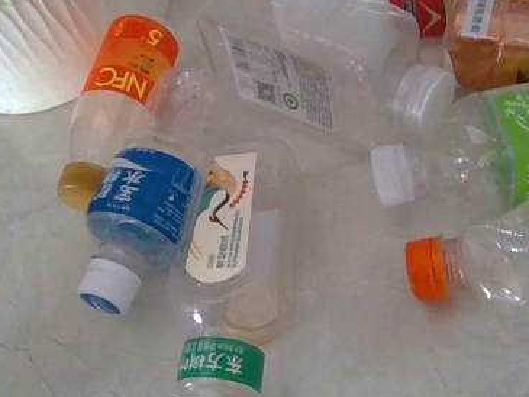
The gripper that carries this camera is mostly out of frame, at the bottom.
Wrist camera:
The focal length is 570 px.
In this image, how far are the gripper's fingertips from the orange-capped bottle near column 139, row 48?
35.9 cm
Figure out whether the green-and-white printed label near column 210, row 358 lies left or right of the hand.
Left
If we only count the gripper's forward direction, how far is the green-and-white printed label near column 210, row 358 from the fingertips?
12.5 cm
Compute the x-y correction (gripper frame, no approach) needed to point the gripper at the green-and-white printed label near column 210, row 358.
Left 2.3 cm; down 11.6 cm
